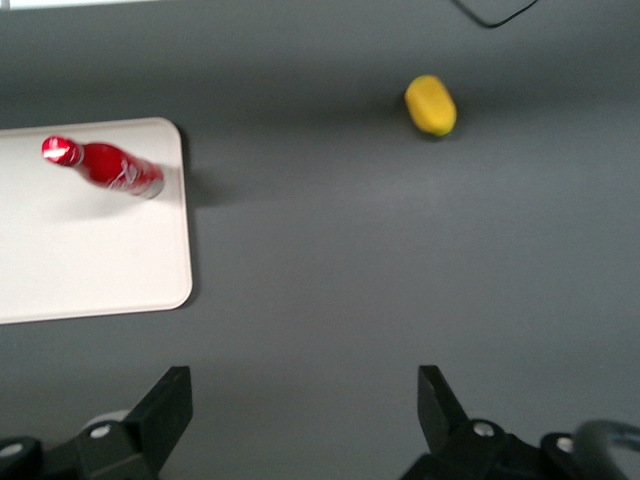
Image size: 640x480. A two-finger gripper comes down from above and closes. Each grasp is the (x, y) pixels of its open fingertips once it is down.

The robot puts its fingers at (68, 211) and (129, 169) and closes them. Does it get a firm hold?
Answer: No

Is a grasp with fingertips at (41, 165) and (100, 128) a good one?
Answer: Yes

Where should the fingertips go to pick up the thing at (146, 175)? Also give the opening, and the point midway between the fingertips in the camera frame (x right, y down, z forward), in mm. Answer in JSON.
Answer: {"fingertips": [[77, 182], [94, 137]], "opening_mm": 49, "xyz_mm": [-244, -82, 391]}

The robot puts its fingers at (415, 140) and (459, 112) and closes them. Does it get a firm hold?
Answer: Yes

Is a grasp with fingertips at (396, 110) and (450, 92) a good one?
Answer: Yes

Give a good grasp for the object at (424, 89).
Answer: [[402, 123], [452, 96]]

